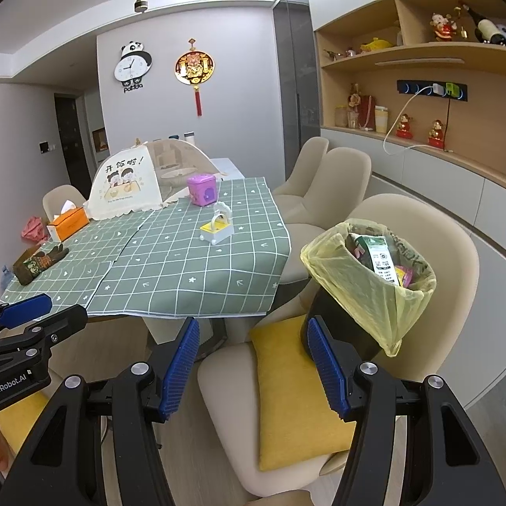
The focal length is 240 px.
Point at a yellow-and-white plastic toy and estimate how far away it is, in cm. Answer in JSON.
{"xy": [219, 229], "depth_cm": 55.6}
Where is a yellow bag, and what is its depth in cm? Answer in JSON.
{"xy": [383, 308], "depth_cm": 32.0}
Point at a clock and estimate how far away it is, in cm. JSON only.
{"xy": [132, 74], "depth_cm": 155.2}
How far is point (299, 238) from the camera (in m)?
1.231
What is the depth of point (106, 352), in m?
1.196
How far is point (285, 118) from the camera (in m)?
2.061
